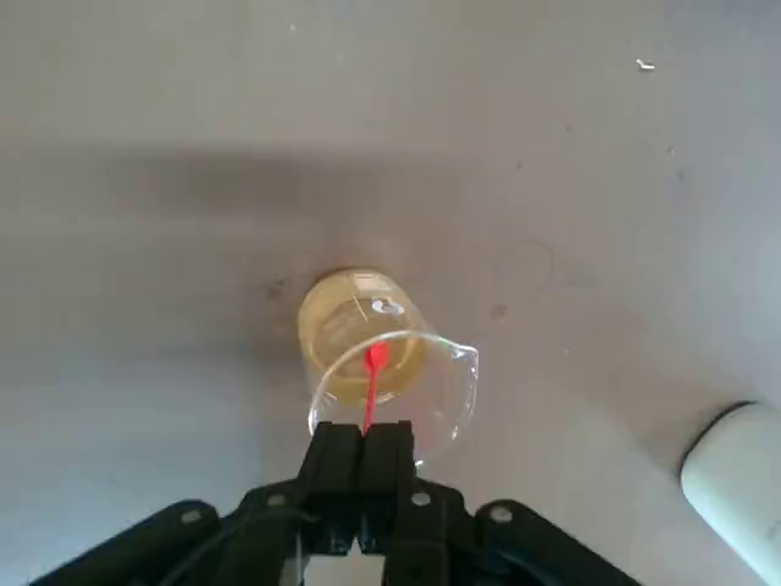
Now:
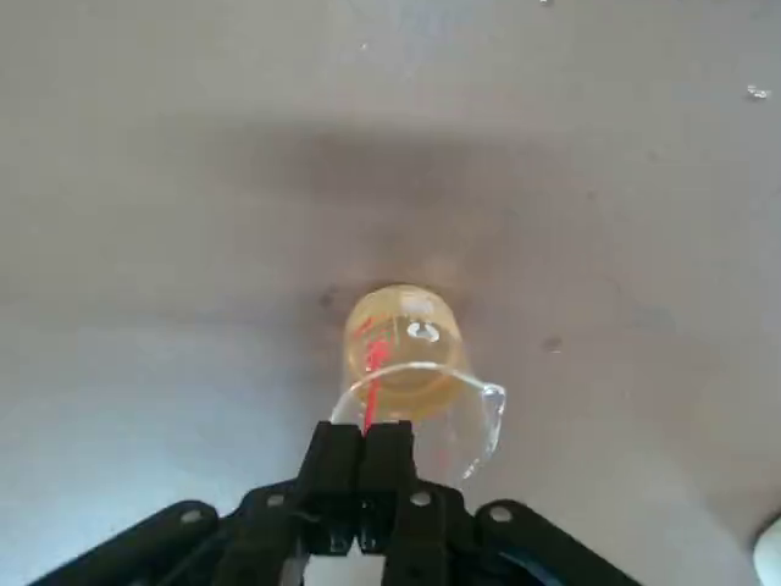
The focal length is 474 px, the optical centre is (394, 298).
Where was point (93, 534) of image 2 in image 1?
out of view
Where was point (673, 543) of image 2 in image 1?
[616, 484]
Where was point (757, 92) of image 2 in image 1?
[646, 63]
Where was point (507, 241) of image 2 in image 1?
[446, 215]
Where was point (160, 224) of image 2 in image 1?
[80, 229]
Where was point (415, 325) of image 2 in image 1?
[378, 302]
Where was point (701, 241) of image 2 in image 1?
[612, 200]
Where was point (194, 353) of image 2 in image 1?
[132, 371]
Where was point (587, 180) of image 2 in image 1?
[513, 150]
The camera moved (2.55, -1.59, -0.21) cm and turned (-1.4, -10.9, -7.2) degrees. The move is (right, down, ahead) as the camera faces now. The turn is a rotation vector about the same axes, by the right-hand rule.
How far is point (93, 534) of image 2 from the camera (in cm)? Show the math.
Match in image 1: out of view, so can't triangulate
Estimated depth ≈ 36.6 cm
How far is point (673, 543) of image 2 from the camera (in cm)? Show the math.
Match in image 1: (616, 484)
Lens distortion: small
Corrected for the turn = (616, 484) rotated by (1.4, 10.9, 7.2) degrees = (706, 526)
Disparity in x = 706 − 673 = 33 px
Pixels from centre = 706 − 394 = 312 px
Depth = (focal length × move right − pixels from centre × move ahead) ÷ disparity = (474 × 2.55 − 312 × (-0.21)) ÷ 33 = (1208.7 − (-65.52)) ÷ 33 = 1274.22 ÷ 33 = 38.6 cm
